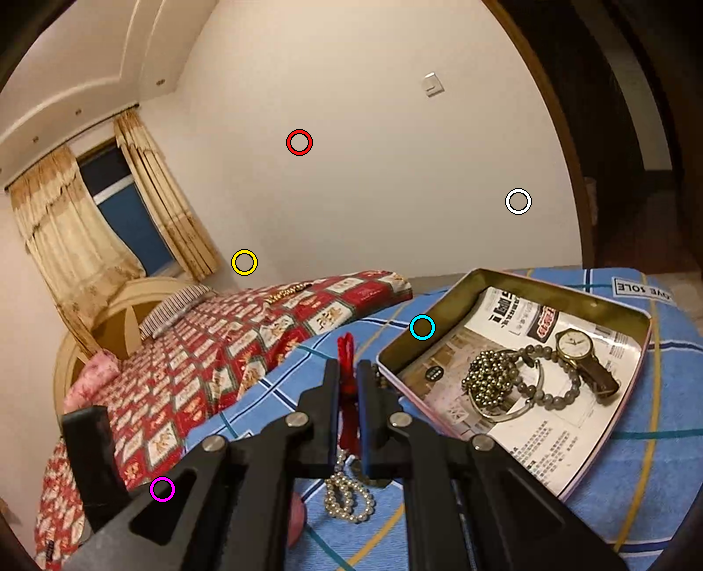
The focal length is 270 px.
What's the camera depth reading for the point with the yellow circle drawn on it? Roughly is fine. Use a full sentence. The point with the yellow circle drawn on it appears at a camera distance of 225 centimetres.
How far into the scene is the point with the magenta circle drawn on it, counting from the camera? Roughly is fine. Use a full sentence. The point with the magenta circle drawn on it lies at roughly 4 centimetres from the camera.
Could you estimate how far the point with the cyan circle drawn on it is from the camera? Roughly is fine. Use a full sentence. From where the picture was taken, the point with the cyan circle drawn on it is about 25 centimetres away.
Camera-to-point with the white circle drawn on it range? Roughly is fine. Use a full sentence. The point with the white circle drawn on it is at a depth of 92 centimetres.
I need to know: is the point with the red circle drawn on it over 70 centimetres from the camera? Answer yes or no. yes
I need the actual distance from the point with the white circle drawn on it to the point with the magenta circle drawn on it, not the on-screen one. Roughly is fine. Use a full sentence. Going straight from the point with the white circle drawn on it to the point with the magenta circle drawn on it covers 128 centimetres.
